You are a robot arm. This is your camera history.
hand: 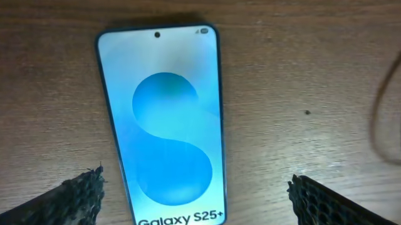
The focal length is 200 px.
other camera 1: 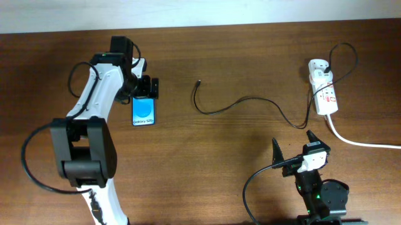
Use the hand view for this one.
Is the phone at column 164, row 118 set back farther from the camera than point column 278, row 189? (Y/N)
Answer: N.
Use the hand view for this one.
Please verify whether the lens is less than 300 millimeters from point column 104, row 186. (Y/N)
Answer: Y.
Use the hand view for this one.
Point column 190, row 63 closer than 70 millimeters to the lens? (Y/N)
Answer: N.
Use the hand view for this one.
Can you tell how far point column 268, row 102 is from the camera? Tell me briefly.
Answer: Maybe 154 millimeters.
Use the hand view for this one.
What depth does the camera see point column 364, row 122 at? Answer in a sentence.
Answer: I'd estimate 170 millimeters.
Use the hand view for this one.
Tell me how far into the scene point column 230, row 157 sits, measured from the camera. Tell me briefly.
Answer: Close to 164 millimeters.
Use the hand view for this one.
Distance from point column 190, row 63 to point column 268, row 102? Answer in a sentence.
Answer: I'd say 67 millimeters.
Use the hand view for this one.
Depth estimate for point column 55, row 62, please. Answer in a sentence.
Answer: That's 129 millimeters.
